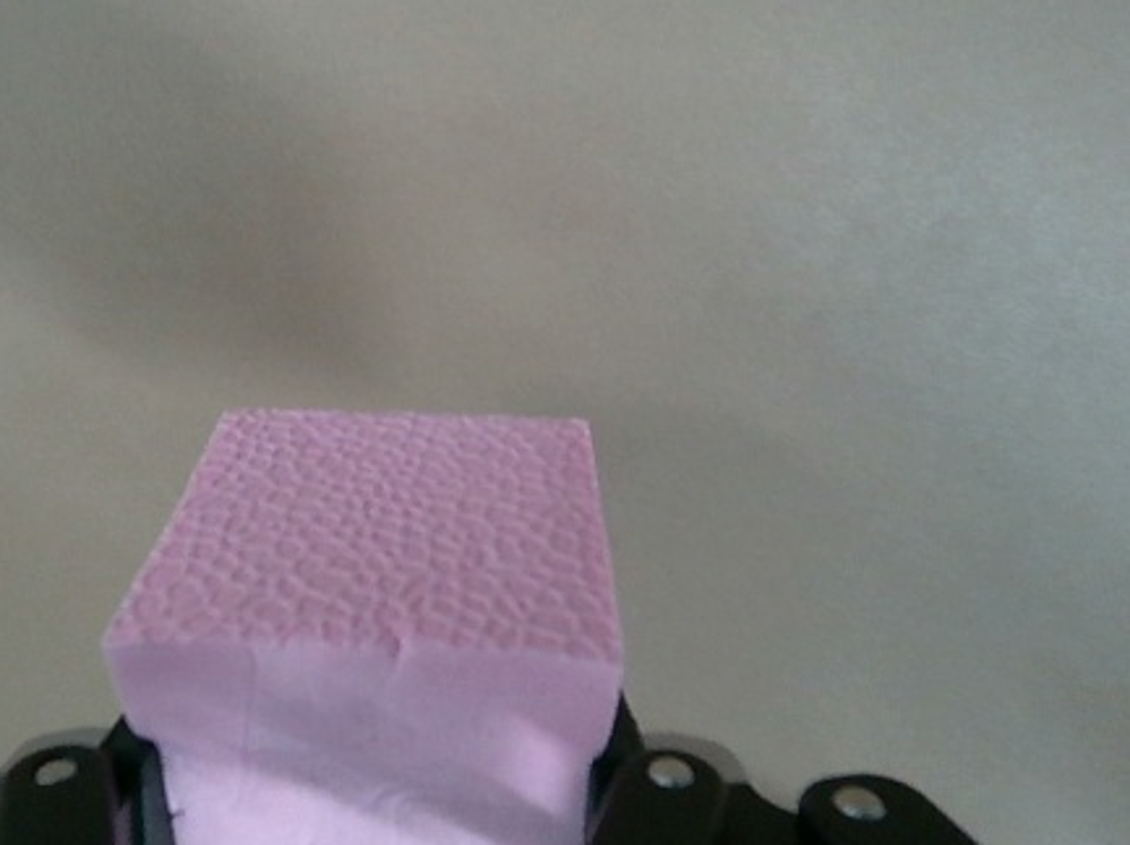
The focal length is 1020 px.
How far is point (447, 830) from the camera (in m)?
0.130
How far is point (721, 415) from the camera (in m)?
0.286
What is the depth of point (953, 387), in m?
0.280
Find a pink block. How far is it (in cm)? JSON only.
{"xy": [361, 642], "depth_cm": 11.7}
